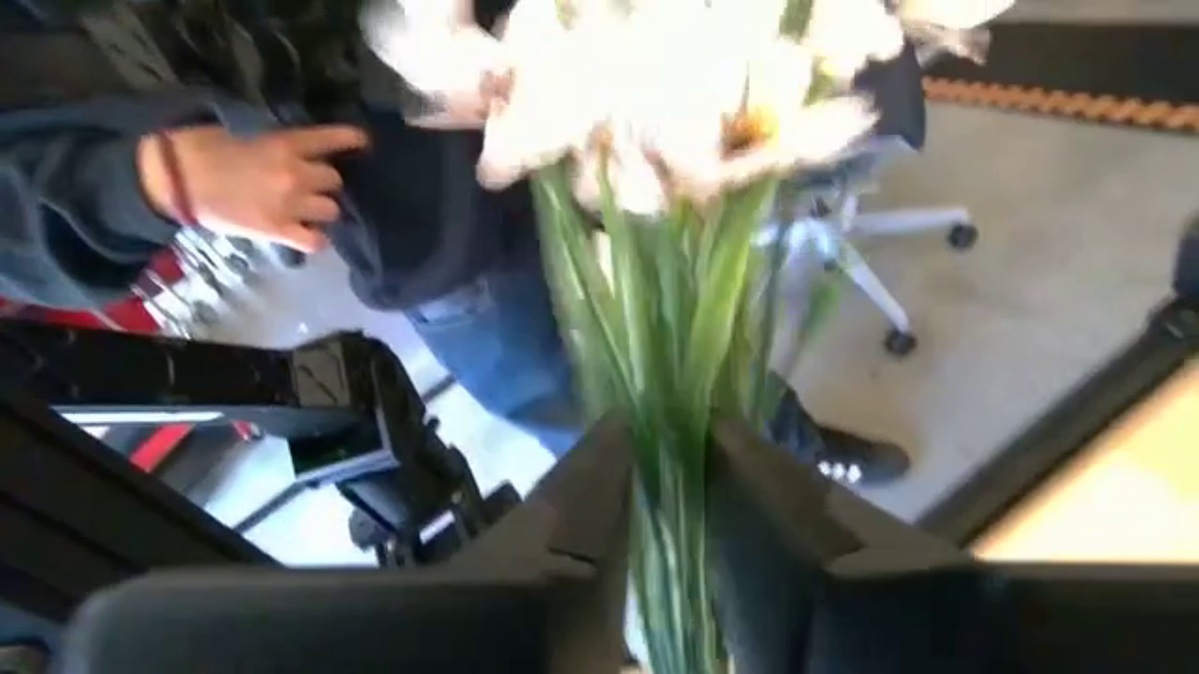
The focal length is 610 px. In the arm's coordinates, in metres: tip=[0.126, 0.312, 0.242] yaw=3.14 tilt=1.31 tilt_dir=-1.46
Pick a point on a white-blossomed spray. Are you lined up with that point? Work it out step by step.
White-blossomed spray: at (660, 103)
Spot straight below the gripper: (657, 438)
Error right in the image: about 0.020 m
Error up in the image: about 0.027 m
Image right, in the arm's axes = (cos(yaw), sin(yaw)) = (cos(3.14), sin(3.14)) = (-1.000, 0.002)
Image up, in the arm's axes = (-sin(yaw), cos(yaw)) = (-0.002, -1.000)
Move = error right * image right + error up * image up = 0.020 * (-1.000, 0.002) + 0.027 * (-0.002, -1.000) = (-0.020, -0.027) m
Goal = tip + move = (0.126, 0.312) + (-0.020, -0.027) = (0.106, 0.285) m
Length of the move = sqrt((-0.020)^2 + (-0.027)^2) = 0.034 m
Lined up (within 0.02 m)? 0.034 >= 0.02, so no
